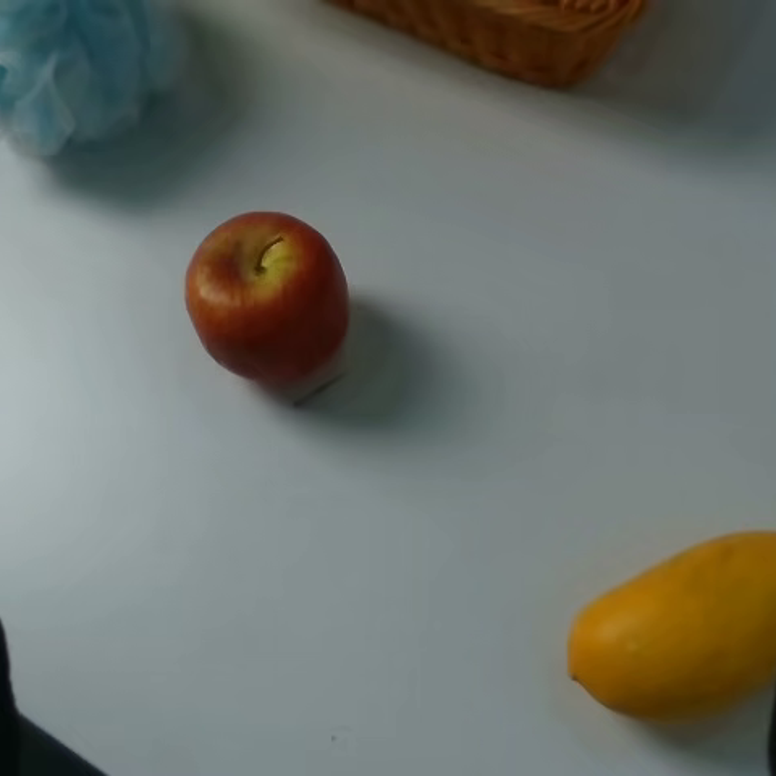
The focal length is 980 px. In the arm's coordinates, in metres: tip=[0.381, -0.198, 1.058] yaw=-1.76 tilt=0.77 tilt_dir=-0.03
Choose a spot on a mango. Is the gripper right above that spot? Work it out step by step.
Mango: at (715, 623)
Where the gripper would land: (458, 726)
Offset right in the picture ~ 0.098 m
Offset up in the picture ~ 0.034 m
Picture right, in the arm's axes = (cos(yaw), sin(yaw)) = (cos(-1.76), sin(-1.76)) = (-0.188, -0.982)
Picture up, in the arm's axes = (-sin(yaw), cos(yaw)) = (0.982, -0.188)
Move = offset right * picture right + offset up * picture up = 0.098 * (-0.188, -0.982) + 0.034 * (0.982, -0.188) = (0.015, -0.103) m
New position = tip + move = (0.381, -0.198) + (0.015, -0.103) = (0.396, -0.301) m
Distance to move = sqrt(0.015**2 + (-0.103)**2) = 0.104 m
Lined up (within 0.02 m)? 0.104 >= 0.02, so no
